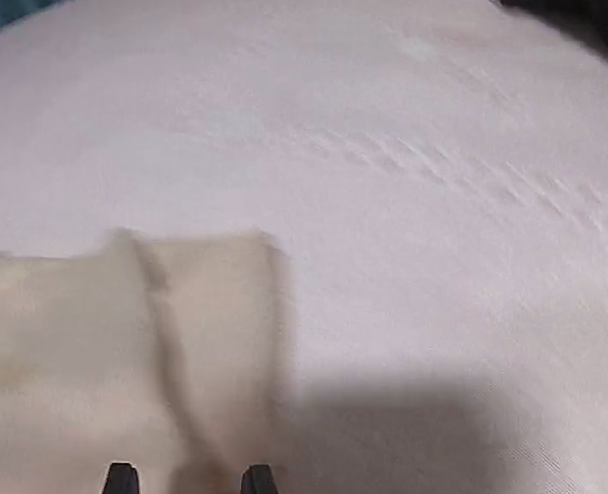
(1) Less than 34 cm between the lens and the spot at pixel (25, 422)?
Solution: yes
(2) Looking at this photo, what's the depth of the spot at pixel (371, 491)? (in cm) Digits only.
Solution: 17.0
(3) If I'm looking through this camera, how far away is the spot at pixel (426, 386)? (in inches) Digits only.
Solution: 7.9
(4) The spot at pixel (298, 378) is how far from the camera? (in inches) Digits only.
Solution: 8.3
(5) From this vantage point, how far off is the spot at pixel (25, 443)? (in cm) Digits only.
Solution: 18.9
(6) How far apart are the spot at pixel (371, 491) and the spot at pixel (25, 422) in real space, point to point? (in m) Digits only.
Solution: 0.151
